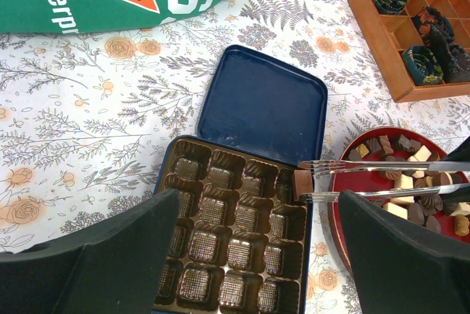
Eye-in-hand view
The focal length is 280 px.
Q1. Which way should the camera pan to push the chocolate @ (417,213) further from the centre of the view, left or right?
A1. left

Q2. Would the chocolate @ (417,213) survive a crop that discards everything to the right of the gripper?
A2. no

